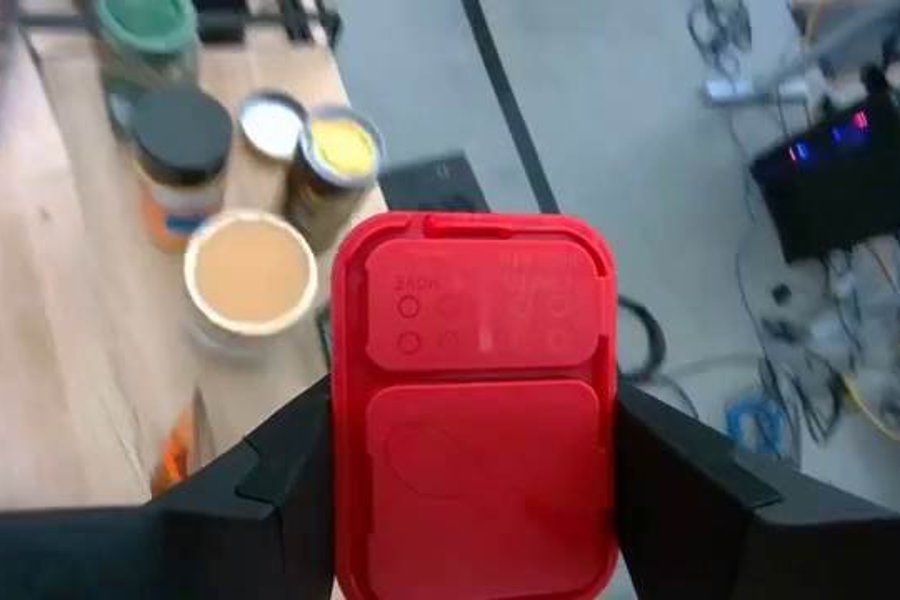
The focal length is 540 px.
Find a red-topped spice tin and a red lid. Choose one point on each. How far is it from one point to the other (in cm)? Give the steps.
Red-topped spice tin: at (472, 400), depth ≈ 8.4 cm
Red lid: at (387, 335), depth ≈ 8.4 cm
Offset across the image ≈ 1.7 cm
Depth offset = 8.4 − 8.4 = 0.0 cm
Straight-line distance = √(offset across the image² + depth offset²) = √(1.7² + 0.0²) = 1.7 cm
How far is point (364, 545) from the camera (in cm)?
8.3
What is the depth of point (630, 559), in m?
0.087
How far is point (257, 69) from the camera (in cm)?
39.6
